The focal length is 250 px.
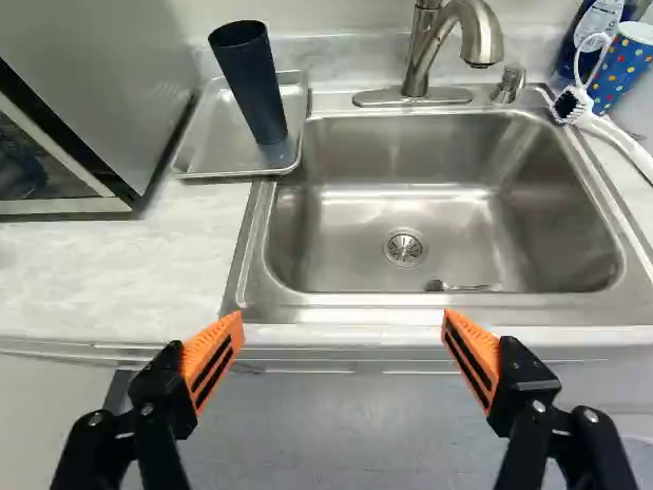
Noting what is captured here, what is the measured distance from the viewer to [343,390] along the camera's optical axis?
98.4 cm

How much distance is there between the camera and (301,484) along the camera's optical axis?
847mm

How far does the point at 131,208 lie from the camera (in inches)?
16.51

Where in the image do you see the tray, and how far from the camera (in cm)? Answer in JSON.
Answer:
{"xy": [216, 140], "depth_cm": 53.6}

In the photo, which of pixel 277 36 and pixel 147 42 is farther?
pixel 277 36

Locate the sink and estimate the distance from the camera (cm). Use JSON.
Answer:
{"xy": [499, 247], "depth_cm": 58.5}

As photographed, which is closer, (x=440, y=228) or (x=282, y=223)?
(x=282, y=223)

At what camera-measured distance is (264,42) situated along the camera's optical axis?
0.390 metres

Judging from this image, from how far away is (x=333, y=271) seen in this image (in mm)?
599

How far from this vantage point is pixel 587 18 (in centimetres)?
44.0

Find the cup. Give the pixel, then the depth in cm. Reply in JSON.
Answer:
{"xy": [249, 83], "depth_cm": 41.8}

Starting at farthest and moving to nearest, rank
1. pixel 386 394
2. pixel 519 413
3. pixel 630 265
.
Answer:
pixel 386 394 → pixel 630 265 → pixel 519 413

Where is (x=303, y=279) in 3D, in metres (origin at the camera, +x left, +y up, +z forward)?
(0.050, -0.075, 0.556)

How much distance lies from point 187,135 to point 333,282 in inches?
16.58

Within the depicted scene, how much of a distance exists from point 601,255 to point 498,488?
1.573 ft

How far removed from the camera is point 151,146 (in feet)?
1.516

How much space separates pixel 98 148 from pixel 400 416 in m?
1.135

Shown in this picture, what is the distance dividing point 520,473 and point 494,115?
2.119ft

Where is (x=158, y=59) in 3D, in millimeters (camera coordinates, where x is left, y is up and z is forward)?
(304, 336, 482)

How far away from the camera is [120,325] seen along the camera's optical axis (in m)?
0.359
